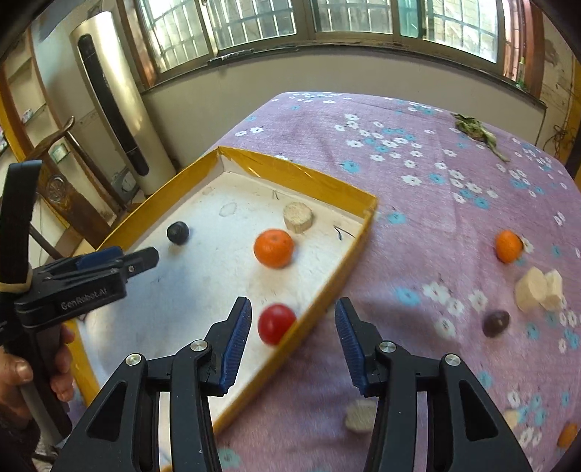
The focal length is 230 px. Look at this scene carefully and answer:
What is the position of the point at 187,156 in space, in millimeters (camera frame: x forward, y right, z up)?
(1784, -905, 708)

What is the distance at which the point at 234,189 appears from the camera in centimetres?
28.8

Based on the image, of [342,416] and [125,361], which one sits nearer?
[125,361]

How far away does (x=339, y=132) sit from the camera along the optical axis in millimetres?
353

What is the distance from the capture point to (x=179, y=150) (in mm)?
1744

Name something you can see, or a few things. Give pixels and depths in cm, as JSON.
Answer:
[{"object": "tablecloth", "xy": [422, 226], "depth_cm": 21.3}, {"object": "red fruit", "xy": [276, 323], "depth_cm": 15.0}]

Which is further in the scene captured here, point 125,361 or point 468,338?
point 468,338

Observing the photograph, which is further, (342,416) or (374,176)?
(374,176)

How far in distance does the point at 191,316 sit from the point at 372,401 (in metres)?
0.169

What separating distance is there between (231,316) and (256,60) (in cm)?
137.8

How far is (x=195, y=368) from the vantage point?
63 mm

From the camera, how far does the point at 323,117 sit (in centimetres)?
38.6

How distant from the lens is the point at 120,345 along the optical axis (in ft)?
0.546

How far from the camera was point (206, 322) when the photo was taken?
0.181 metres

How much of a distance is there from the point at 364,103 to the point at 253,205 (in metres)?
0.384

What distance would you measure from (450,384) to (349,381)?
0.107 m

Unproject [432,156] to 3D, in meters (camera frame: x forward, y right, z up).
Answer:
(0.294, 0.223, 0.127)

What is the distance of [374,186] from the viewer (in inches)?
10.38
